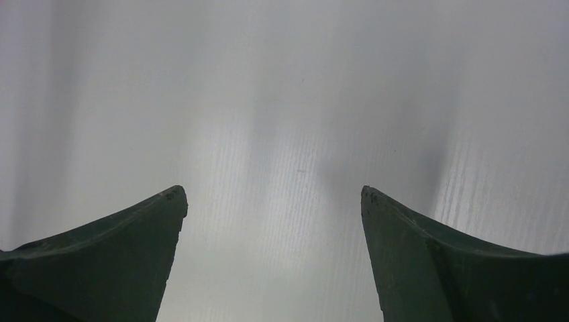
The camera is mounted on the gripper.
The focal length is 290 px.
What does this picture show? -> It shows a plain, slightly shiny whitish-grey surface with a few small marks, with two black gripper fingers coming in from the lower corners.
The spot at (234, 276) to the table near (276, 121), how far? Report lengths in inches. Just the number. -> 5.9
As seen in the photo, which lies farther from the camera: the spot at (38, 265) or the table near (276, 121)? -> table near (276, 121)
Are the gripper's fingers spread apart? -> Yes, there's a gap between them.
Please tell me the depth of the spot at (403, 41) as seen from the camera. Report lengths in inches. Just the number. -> 8.1
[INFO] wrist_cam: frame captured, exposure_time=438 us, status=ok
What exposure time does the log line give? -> 438 us
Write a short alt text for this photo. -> Two dark gripper fingers in front of a bare, pale grey surface with faint marks and soft shadows.
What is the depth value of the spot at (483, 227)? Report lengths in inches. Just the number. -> 7.4
